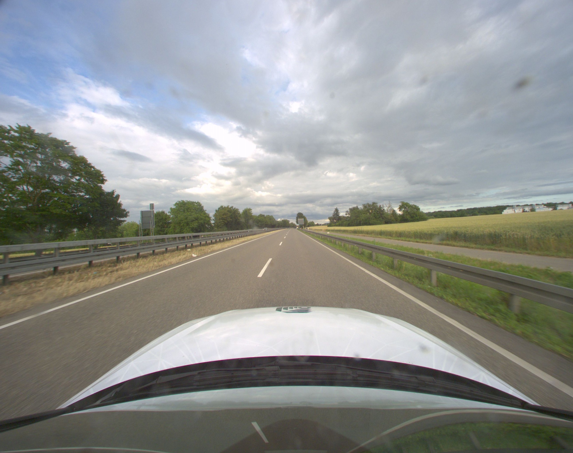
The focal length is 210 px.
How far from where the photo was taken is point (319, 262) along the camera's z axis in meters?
9.01

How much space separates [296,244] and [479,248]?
12206mm

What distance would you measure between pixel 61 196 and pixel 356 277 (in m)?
24.3

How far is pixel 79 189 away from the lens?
19.2 m

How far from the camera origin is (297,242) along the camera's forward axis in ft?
69.7

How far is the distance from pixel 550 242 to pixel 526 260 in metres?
3.41

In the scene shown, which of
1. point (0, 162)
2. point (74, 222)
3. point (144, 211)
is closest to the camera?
point (0, 162)

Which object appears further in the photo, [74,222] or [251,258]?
[74,222]

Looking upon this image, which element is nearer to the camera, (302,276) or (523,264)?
(302,276)

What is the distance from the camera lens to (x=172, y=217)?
2228 inches

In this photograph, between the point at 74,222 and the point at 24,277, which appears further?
the point at 74,222

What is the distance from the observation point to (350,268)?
774 centimetres

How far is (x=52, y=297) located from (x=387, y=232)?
29.1 metres

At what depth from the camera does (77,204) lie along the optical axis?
1917cm

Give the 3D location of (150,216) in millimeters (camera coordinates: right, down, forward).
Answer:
(-19815, -1275, 30432)

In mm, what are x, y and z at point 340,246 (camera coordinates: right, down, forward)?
(3629, 1540, 15505)

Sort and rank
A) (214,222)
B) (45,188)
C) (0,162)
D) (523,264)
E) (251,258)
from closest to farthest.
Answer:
(523,264)
(251,258)
(0,162)
(45,188)
(214,222)

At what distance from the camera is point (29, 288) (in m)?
5.52

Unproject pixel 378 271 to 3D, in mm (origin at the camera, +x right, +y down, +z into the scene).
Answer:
(2899, 1506, 7044)

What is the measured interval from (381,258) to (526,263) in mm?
4989

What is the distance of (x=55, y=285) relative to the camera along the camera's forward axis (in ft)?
18.8

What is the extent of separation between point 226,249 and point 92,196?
50.5ft

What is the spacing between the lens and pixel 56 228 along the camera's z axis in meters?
20.9
